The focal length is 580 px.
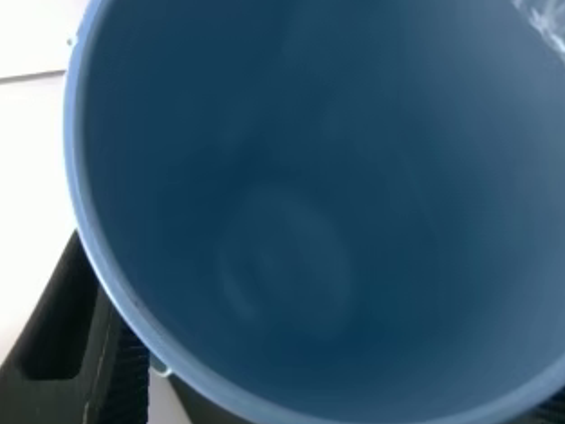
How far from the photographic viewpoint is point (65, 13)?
1.286 feet

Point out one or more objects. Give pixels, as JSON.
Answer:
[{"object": "blue cup", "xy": [363, 174]}]

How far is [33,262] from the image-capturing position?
0.547 m

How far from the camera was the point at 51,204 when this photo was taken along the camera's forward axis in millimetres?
506

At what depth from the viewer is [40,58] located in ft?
1.335

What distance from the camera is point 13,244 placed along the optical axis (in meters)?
0.521
